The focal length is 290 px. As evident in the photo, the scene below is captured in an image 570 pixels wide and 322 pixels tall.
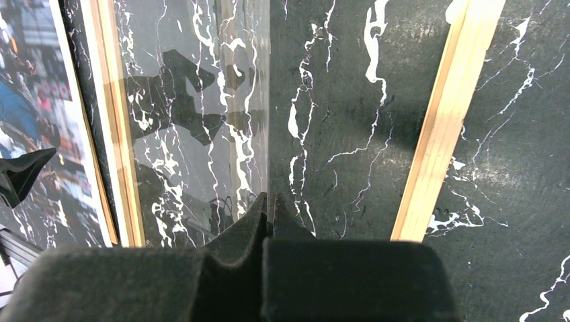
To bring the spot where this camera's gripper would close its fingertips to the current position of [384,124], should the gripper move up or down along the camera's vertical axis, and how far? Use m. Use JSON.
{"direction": "up", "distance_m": 0.045}

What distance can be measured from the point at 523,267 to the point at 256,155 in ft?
0.690

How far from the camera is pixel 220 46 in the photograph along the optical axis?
241mm

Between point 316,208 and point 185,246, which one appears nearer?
point 316,208

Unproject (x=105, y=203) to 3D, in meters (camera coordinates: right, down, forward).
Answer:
(-0.250, 0.055, 0.401)

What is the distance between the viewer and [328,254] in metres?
0.033

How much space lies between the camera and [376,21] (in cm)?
18.2

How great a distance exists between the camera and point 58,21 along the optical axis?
31.8cm

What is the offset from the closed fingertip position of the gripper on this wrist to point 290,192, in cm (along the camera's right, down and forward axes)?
(1.2, 0.8, 10.7)

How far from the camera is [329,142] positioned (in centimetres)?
22.4

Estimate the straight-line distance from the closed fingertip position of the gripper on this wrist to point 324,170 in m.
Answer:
0.094

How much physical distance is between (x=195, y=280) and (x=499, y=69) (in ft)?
0.639

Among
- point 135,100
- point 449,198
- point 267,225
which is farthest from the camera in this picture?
point 135,100

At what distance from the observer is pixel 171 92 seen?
0.283 metres

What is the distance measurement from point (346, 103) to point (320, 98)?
0.066 feet

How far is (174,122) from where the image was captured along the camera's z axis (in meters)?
0.295

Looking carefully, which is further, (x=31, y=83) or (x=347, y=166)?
(x=31, y=83)

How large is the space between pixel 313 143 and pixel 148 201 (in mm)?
241

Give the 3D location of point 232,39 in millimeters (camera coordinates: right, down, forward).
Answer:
(-43, -100, 233)

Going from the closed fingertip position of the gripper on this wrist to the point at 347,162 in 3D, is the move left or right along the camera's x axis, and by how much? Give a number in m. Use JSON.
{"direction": "right", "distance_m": 0.055}

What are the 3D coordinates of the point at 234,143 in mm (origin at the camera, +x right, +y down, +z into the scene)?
(-47, -18, 268)

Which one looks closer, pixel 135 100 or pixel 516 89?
pixel 516 89

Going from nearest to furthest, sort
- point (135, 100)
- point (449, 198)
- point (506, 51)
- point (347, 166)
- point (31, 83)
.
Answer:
point (506, 51) < point (449, 198) < point (347, 166) < point (135, 100) < point (31, 83)

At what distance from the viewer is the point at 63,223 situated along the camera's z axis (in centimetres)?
49.2

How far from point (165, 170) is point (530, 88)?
322 mm

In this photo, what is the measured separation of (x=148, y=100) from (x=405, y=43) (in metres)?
0.250

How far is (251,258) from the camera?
0.065 m
